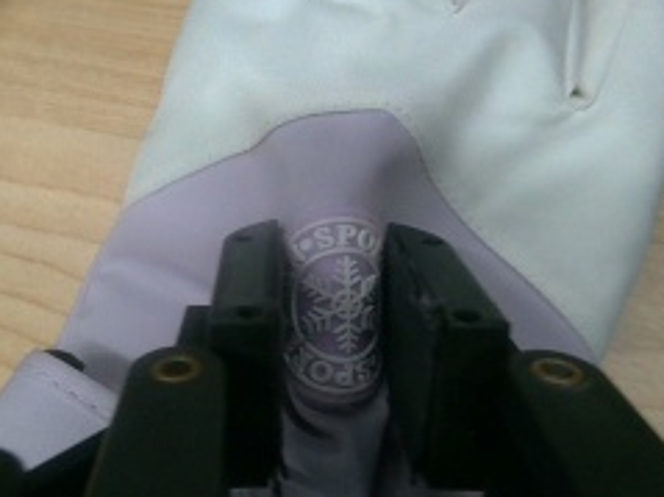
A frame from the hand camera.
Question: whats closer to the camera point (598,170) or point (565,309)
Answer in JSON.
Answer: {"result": "point (565,309)"}

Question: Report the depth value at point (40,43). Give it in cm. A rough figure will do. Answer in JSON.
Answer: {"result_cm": 17}

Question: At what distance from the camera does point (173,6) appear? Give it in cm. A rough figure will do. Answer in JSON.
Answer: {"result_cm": 18}

